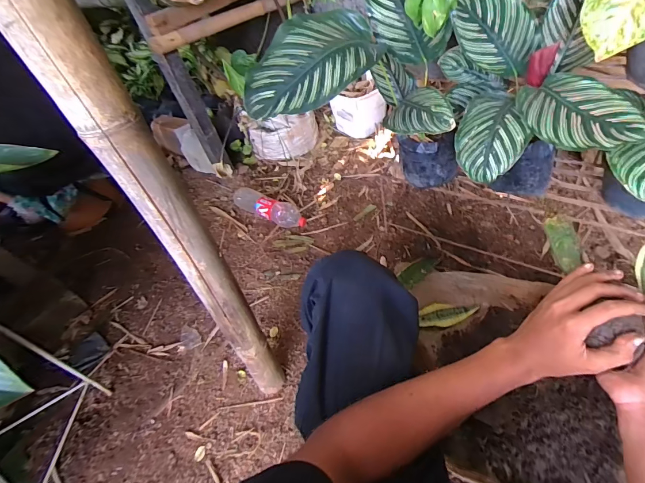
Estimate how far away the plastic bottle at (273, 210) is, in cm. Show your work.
Edge pixels: (232, 196), (306, 223)
Actual span ≈ 30.1 cm
Apparent span = √((306 − 232)² + (223 − 196)²) = 79 px
Focal length ≈ 340 px
Distance from the camera = focal length × actual span ÷ apparent span = 340 × 30.1 ÷ 79 = 129.5 cm
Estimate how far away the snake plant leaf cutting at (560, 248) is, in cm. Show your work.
Edge pixels: (555, 215), (571, 271)
Actual span ≈ 7.9 cm
Apparent span = √((571 − 555)² + (271 − 215)²) = 58 px
Distance from the camera = focal length × actual span ÷ apparent span = 340 × 7.9 ÷ 58 = 46.3 cm
